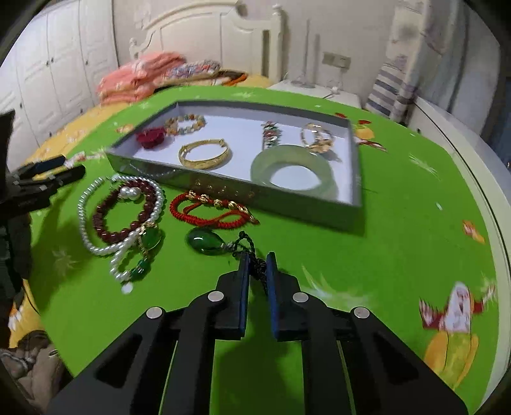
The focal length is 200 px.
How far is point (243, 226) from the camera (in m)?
0.16
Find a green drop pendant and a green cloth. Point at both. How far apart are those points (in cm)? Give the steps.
Green drop pendant: pixel (204, 241), depth ≈ 14.1 cm
Green cloth: pixel (412, 251), depth ≈ 13.8 cm
Offset across the image ≈ 18.3 cm
Depth offset = 14.1 - 13.8 = 0.3 cm
Distance = sqrt(offset across the image^2 + depth offset^2) = sqrt(18.3^2 + 0.3^2) = 18.3 cm
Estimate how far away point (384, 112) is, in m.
0.71
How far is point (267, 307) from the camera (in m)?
0.12
